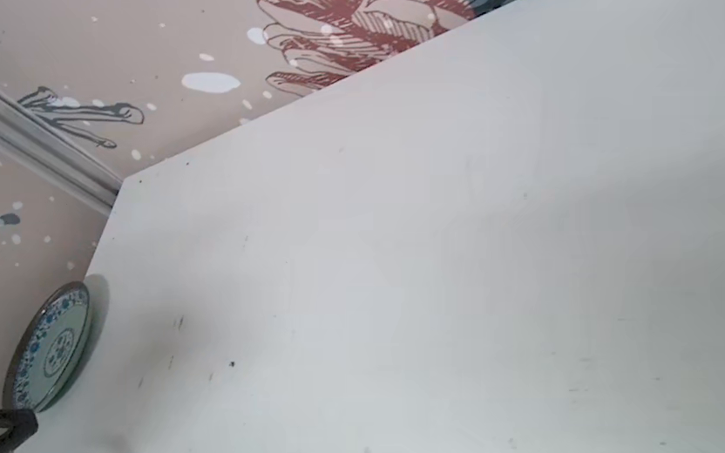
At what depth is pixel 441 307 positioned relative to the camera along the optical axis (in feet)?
1.16

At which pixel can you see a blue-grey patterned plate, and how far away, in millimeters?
(56, 350), 648 millimeters

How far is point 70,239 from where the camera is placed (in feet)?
2.52

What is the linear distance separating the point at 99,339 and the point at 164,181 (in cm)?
18.2

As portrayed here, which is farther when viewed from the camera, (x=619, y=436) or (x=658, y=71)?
(x=658, y=71)

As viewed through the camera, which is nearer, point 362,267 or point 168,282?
point 362,267

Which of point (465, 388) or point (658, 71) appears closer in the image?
point (465, 388)

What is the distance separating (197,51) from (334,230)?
0.25 m

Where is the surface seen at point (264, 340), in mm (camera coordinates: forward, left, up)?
(439, 74, -82)

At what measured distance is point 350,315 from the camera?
396 mm

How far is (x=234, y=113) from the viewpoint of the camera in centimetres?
64.7

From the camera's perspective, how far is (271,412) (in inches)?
15.61

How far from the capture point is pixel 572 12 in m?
0.41

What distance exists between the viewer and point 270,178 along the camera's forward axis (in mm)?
545

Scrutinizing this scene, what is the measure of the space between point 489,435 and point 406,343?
0.08 m

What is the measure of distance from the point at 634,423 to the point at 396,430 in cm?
12.9

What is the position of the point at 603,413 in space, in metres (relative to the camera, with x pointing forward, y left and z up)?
(0.266, -0.112, -0.082)

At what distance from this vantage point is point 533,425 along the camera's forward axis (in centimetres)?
28.3
